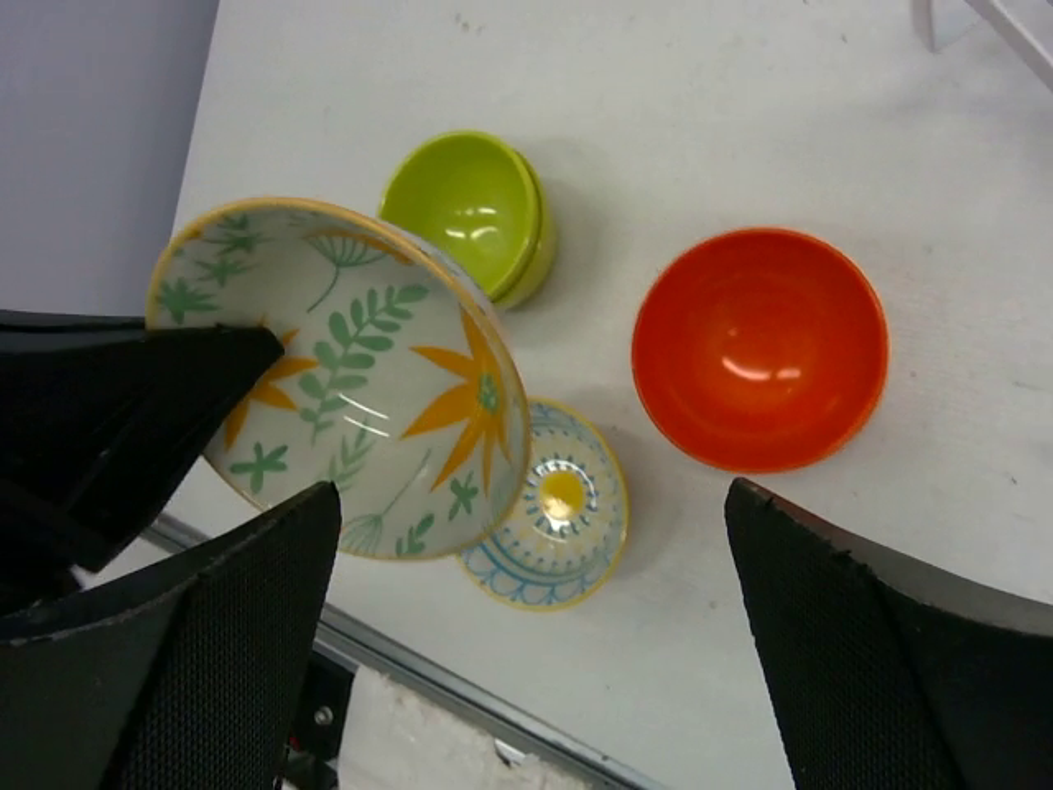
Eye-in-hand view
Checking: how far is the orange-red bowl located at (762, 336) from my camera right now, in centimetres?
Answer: 32.8 cm
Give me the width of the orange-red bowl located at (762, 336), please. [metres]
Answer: 0.111 m
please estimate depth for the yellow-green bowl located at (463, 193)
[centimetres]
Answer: 44.4 cm
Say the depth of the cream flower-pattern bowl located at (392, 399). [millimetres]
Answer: 232 mm
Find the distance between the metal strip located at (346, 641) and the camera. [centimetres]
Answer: 49.7 cm
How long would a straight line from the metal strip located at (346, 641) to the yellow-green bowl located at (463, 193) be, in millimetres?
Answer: 345 mm
